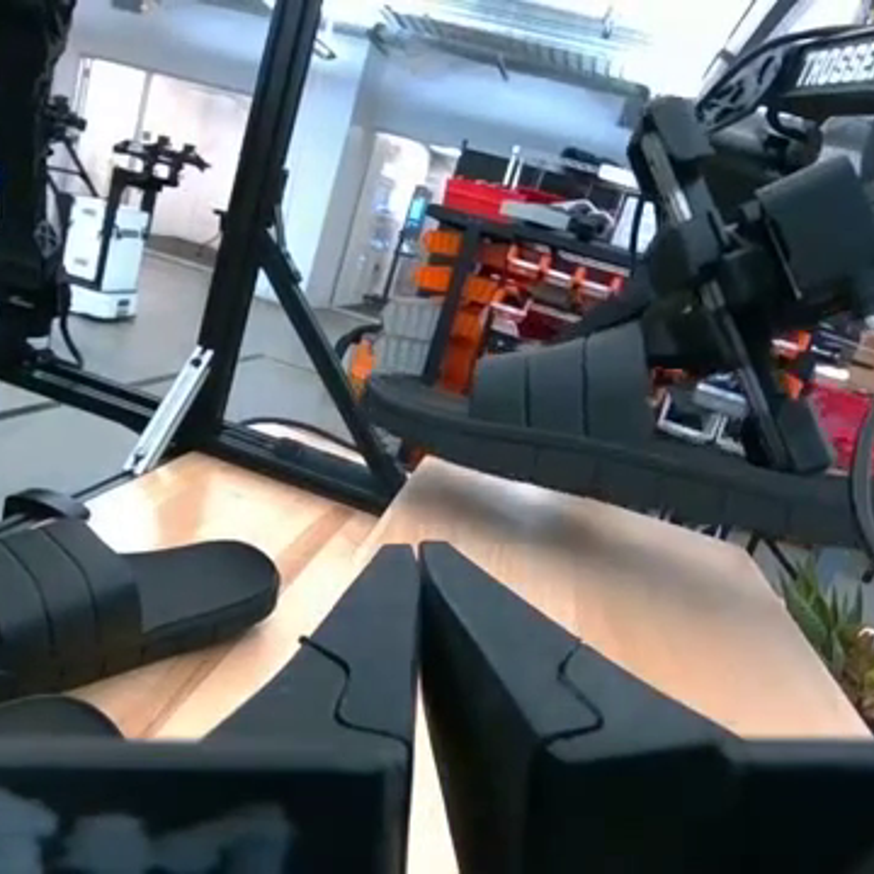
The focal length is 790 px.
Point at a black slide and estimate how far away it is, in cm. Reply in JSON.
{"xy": [44, 615], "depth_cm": 39.5}
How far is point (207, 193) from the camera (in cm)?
457.5
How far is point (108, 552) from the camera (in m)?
0.438
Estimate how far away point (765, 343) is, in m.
0.350
